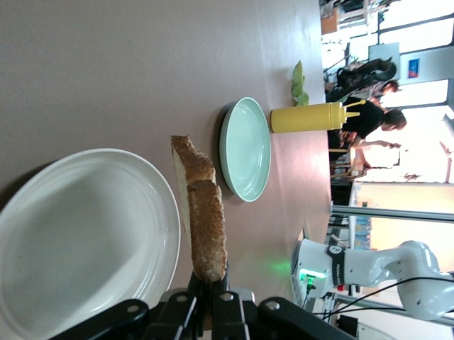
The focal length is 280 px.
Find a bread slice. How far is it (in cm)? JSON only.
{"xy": [199, 193], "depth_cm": 13.0}
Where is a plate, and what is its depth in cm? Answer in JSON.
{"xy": [245, 143], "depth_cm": 56.8}
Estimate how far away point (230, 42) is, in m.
0.52
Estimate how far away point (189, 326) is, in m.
0.10
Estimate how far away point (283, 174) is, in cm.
80.5
